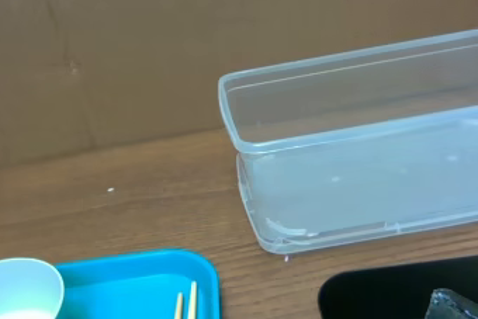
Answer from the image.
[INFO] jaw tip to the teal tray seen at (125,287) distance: 296 millimeters
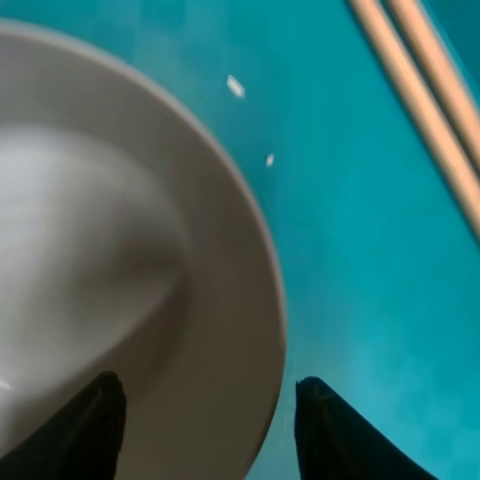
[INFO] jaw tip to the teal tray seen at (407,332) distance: 84 millimeters
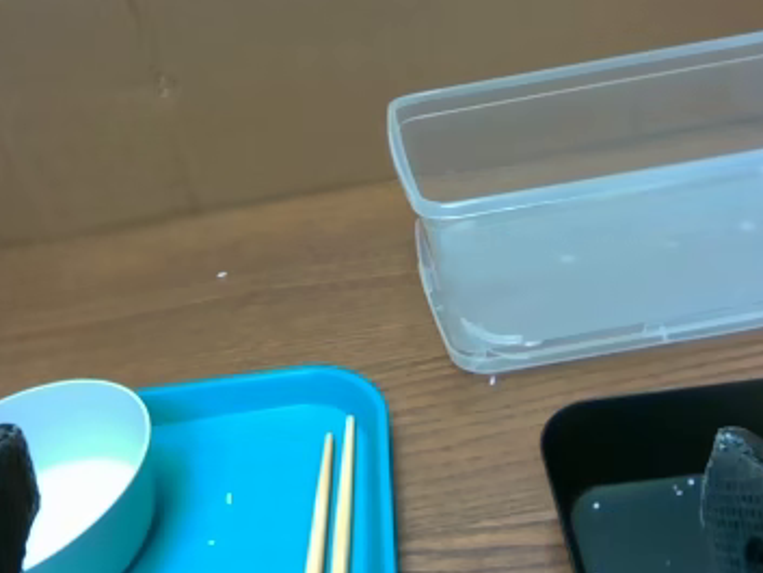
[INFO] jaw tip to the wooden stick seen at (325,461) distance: 254 millimeters
